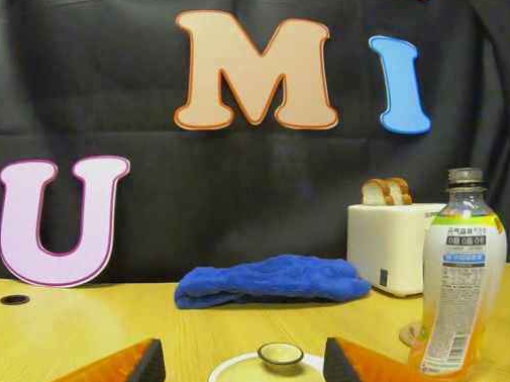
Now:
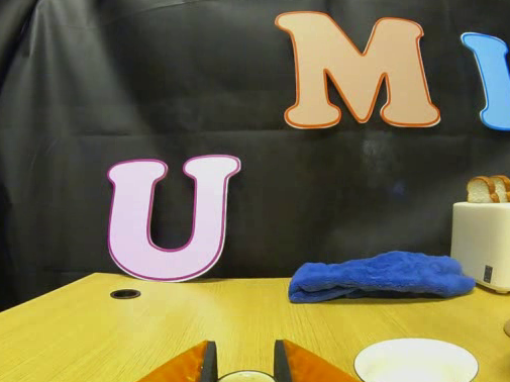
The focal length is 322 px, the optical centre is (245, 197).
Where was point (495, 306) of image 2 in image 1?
[391, 310]
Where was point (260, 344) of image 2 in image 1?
hidden
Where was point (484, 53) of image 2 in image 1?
[391, 56]
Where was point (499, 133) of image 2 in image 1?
[400, 137]
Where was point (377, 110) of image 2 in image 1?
[271, 112]
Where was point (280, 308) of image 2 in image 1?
[166, 314]
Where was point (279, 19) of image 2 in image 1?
[180, 18]
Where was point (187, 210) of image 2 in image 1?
[76, 213]
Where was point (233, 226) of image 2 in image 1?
[122, 230]
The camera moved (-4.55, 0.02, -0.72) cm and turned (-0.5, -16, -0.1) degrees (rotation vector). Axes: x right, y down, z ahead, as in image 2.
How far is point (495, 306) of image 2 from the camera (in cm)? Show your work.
Same point in image 1: (391, 310)
Lens distortion: too large to triangulate
Depth ≈ 34.1 cm
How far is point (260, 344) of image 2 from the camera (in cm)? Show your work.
Same point in image 1: hidden, so can't triangulate
Depth ≈ 32.9 cm
